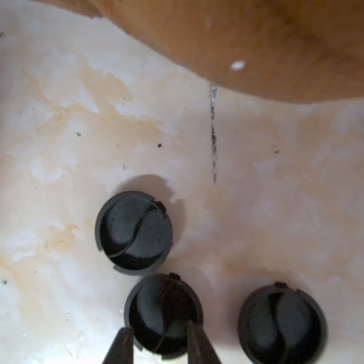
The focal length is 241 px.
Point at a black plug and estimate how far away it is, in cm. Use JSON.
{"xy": [162, 316], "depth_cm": 11.4}
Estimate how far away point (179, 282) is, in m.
0.11
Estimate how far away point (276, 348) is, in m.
0.11
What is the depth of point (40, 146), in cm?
12.6
